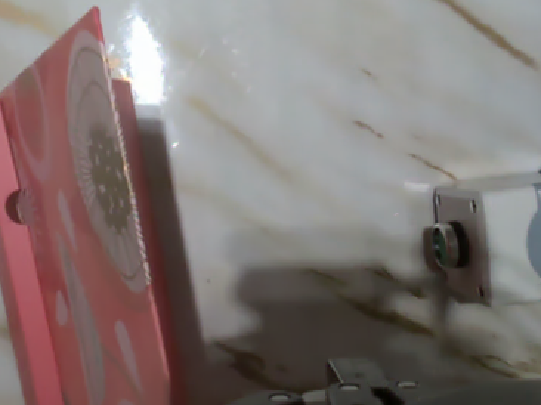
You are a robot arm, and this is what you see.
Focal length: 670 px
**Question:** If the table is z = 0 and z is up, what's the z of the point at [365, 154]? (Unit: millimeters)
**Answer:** 0 millimetres

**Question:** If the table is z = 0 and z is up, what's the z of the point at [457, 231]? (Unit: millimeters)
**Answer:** 44 millimetres

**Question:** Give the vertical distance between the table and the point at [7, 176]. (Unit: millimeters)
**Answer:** 27 millimetres

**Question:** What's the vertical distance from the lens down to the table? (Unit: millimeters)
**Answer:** 447 millimetres

